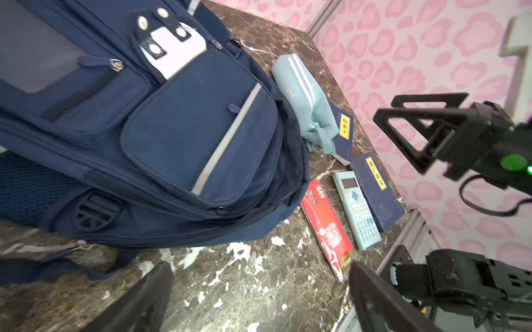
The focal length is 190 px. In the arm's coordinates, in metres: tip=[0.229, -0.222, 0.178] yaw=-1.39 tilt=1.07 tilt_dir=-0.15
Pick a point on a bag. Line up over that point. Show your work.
Bag: at (156, 153)
Where the gripper would land: (184, 276)
Offset right in the image ≈ -0.062 m
Offset up in the image ≈ 0.111 m
Image right, in the arm's axes = (cos(yaw), sin(yaw)) = (cos(-1.39), sin(-1.39)) = (0.180, -0.984)
Image up, in the arm's axes = (-sin(yaw), cos(yaw)) = (0.984, 0.180)
Move = offset right · image right + offset up · image up = -0.062 · (0.180, -0.984) + 0.111 · (0.984, 0.180) = (0.098, 0.081) m
New position = tip + move = (0.229, -0.222) + (0.098, 0.081) = (0.327, -0.141) m
Length of the move = √(0.098² + 0.081²) = 0.127 m
Lined up before the move (within 0.02 m)? 0.127 ≥ 0.02, so no
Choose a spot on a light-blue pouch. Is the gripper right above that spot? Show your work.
Light-blue pouch: at (300, 88)
Where the gripper would land: (184, 276)
Offset right in the image ≈ 0.181 m
Offset up in the image ≈ 0.354 m
Image right, in the arm's axes = (cos(yaw), sin(yaw)) = (cos(-1.39), sin(-1.39)) = (0.180, -0.984)
Image up, in the arm's axes = (-sin(yaw), cos(yaw)) = (0.984, 0.180)
Move = offset right · image right + offset up · image up = 0.181 · (0.180, -0.984) + 0.354 · (0.984, 0.180) = (0.381, -0.114) m
New position = tip + move = (0.229, -0.222) + (0.381, -0.114) = (0.610, -0.336) m
Length of the move = √(0.381² + (-0.114)²) = 0.398 m
Lined up (within 0.02 m)? 0.398 ≥ 0.02, so no
